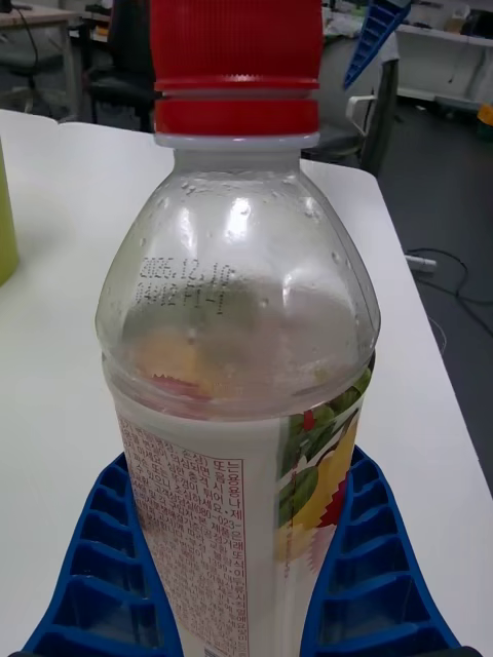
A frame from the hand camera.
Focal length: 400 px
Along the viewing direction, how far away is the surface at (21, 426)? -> 0.274 metres.
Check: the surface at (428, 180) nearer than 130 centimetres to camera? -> No.
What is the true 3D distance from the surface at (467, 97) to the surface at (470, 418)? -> 4.344 metres.
